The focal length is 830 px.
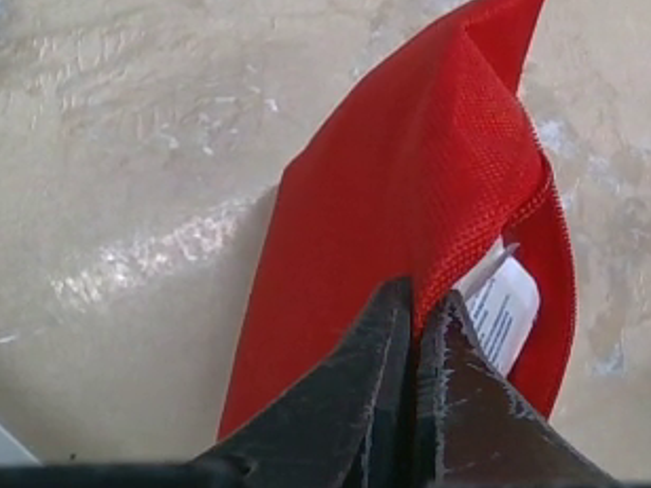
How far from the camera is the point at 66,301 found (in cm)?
28.8

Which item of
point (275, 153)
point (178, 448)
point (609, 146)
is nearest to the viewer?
point (178, 448)

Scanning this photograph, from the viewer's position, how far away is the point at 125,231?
0.296 meters

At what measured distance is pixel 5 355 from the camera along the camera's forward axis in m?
0.281

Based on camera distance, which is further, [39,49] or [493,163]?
[39,49]

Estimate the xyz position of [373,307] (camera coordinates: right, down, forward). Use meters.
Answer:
(0.008, 0.010, 0.130)

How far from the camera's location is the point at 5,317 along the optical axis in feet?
0.927

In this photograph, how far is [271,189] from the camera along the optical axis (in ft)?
1.024

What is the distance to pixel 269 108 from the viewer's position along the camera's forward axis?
318 millimetres

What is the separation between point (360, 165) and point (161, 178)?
0.461 ft

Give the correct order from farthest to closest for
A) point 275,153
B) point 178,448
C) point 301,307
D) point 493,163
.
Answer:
point 275,153 → point 178,448 → point 301,307 → point 493,163

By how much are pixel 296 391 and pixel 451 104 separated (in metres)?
0.075

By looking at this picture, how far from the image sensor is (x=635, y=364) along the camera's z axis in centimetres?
33.9

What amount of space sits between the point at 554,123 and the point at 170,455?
0.664 feet

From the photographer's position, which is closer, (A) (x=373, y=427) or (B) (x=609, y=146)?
(A) (x=373, y=427)

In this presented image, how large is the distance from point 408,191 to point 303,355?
0.149 ft

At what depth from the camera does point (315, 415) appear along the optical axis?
9.1 centimetres

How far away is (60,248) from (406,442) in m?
0.222

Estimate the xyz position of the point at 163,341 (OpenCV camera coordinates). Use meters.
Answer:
(-0.053, 0.032, 0.294)

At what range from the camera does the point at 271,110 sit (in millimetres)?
318

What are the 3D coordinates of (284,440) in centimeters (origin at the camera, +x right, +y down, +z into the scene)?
(-0.4, 1.9, 8.4)

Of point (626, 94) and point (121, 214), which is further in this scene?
point (626, 94)

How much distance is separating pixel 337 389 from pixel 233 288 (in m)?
0.207
